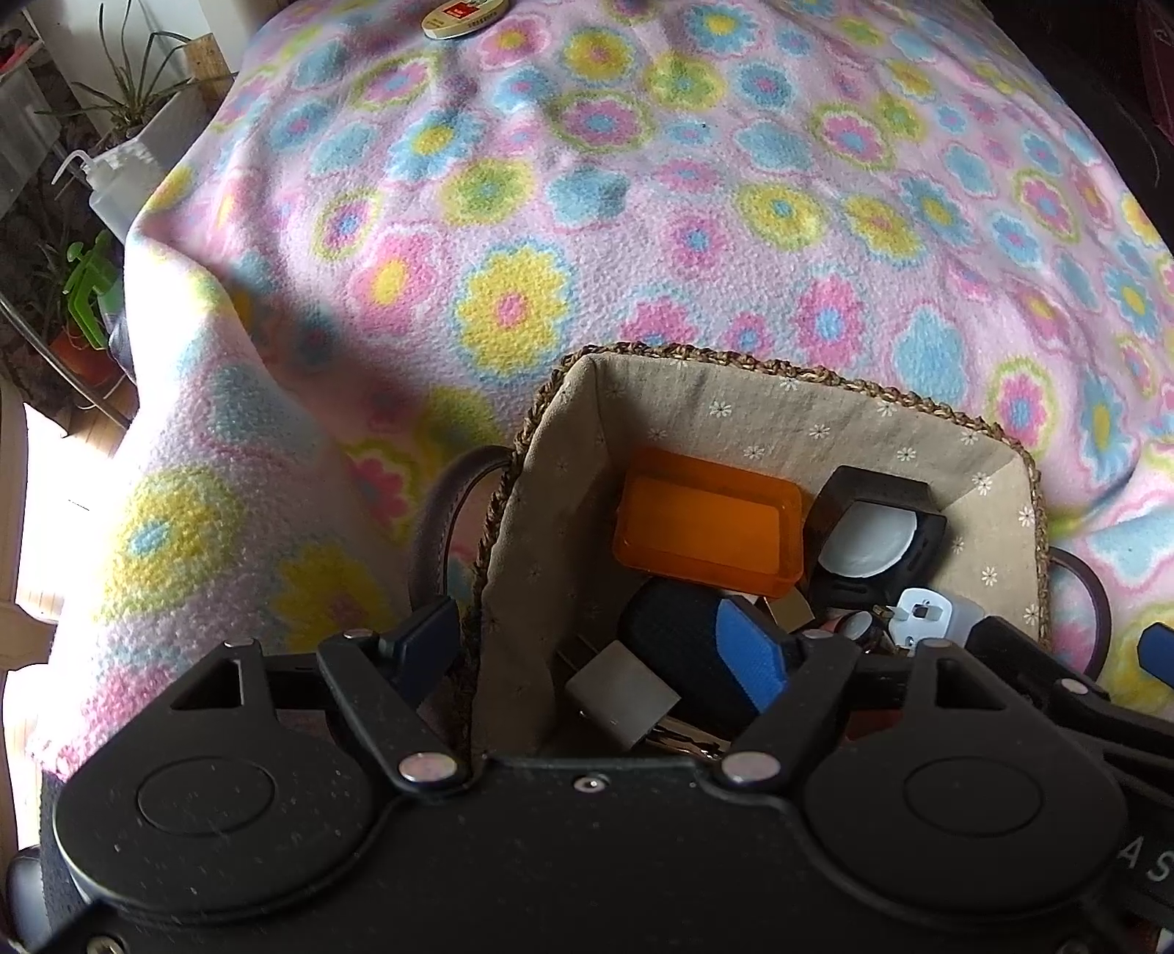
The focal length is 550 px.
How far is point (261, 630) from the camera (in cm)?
11.7
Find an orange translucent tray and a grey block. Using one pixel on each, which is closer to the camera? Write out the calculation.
Orange translucent tray: pixel (705, 522), depth ≈ 25.0 cm
Grey block: pixel (624, 698), depth ≈ 21.4 cm
Depths: 21.4 < 25.0
Closer to the camera: grey block
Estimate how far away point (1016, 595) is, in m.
0.19
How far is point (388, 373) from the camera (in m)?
0.27
